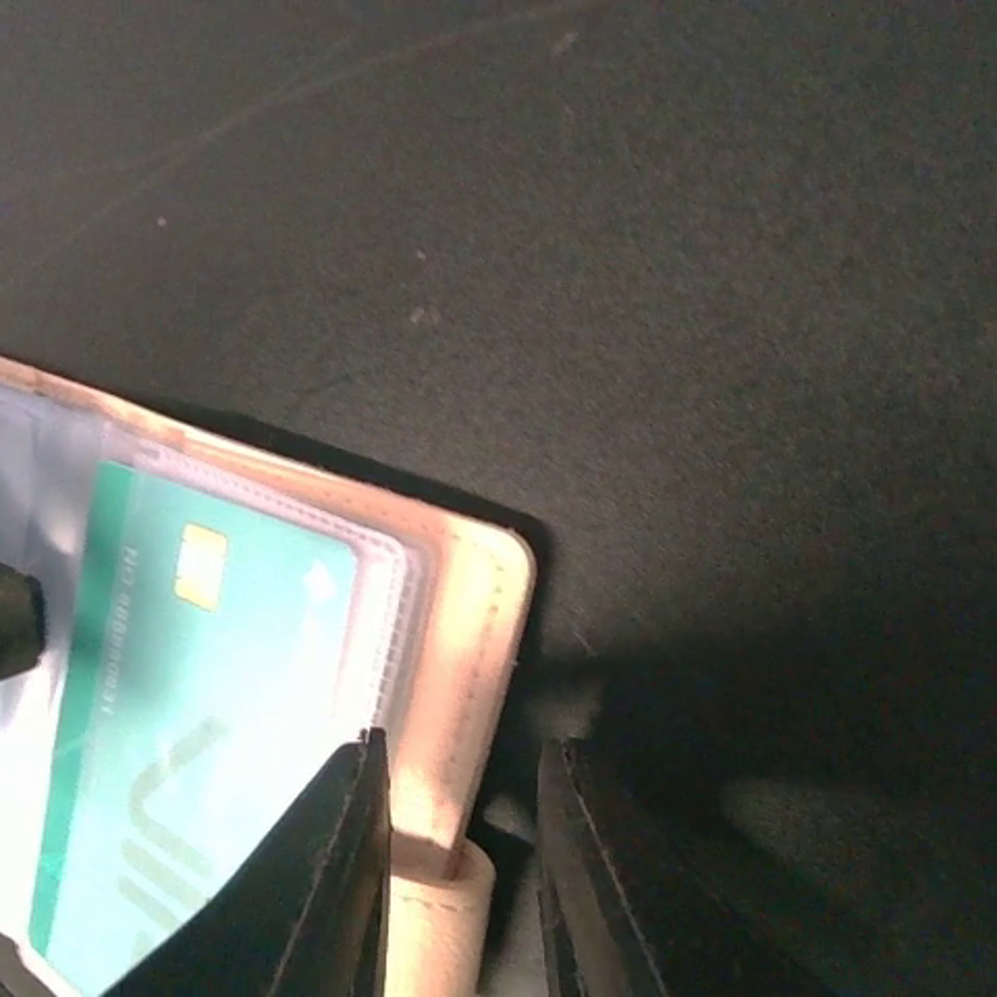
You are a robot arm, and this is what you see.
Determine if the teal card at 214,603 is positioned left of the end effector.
Yes.
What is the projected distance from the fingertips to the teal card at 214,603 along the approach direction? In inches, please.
1.0 inches.
